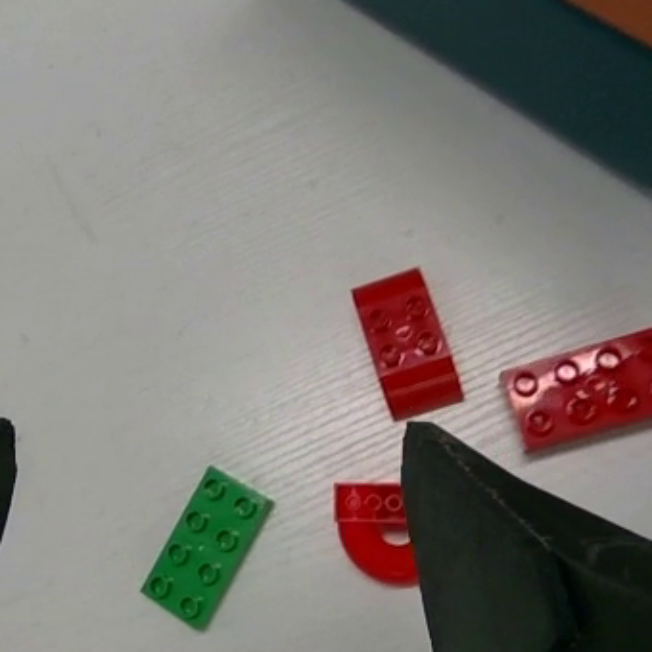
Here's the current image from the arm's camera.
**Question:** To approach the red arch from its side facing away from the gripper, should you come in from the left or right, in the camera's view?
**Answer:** right

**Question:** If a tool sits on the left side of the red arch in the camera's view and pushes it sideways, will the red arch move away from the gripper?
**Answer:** yes

